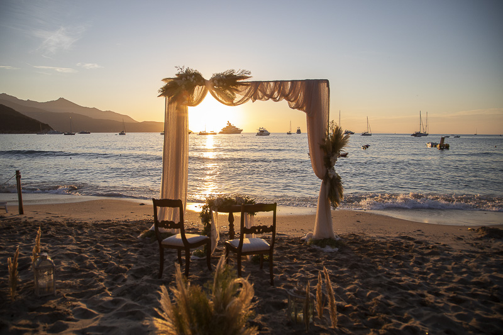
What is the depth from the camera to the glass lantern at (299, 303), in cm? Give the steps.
Edge pixels: (295, 288), (295, 322)
Physical size across the line of sight ≈ 34.0 cm
Apparent size = 322 - 288 = 34 px
Focal length ≈ 290 px
Distance = focal length · physical size / apparent size = 290 · 34.0 / 34 = 290.0 cm
